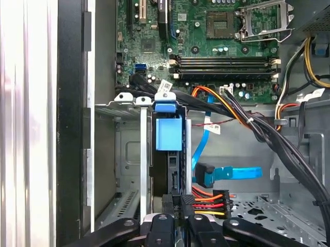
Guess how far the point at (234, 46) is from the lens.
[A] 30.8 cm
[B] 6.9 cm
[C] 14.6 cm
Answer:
[A] 30.8 cm
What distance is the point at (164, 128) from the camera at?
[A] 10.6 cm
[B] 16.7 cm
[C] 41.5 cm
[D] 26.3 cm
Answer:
[B] 16.7 cm
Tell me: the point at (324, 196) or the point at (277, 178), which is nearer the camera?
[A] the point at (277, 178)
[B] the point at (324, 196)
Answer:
[B] the point at (324, 196)
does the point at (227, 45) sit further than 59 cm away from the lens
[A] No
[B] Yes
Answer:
[A] No
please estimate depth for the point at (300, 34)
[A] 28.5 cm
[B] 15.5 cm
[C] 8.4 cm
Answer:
[A] 28.5 cm
